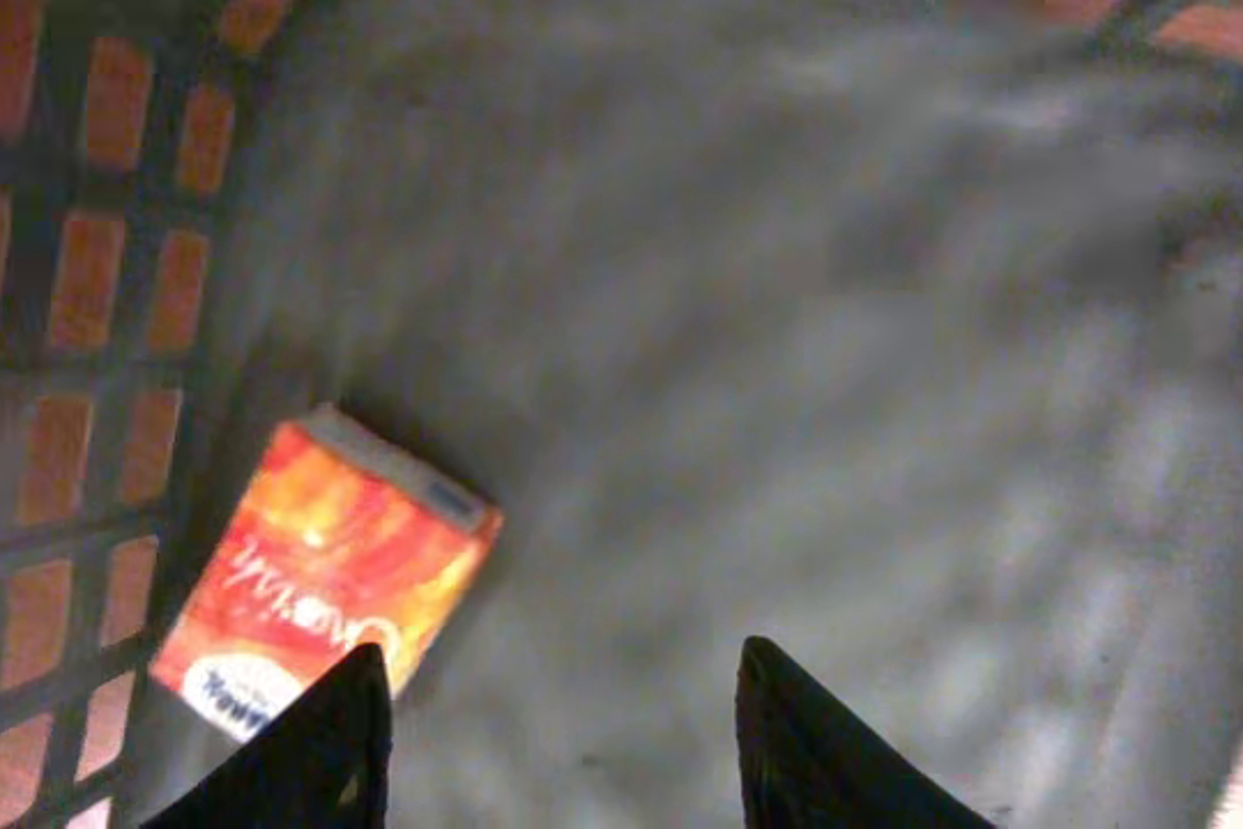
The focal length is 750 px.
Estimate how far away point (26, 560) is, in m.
0.149
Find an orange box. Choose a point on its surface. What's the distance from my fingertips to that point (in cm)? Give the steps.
Where the fingertips would meet: pixel (561, 681), depth: about 9.5 cm
Orange box: pixel (325, 586), depth: about 16.3 cm
Ahead = object depth - fingertip depth = 16.3 - 9.5 = 6.8 cm
Right of the fingertips: about -5.2 cm
Down from the fingertips: about 0.3 cm
Total distance = sqrt(ahead^2 + right^2 + down^2) = sqrt(6.8^2 + (-5.2)^2 + 0.3^2) = 8.6 cm
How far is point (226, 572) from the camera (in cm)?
16.6
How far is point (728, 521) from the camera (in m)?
0.170
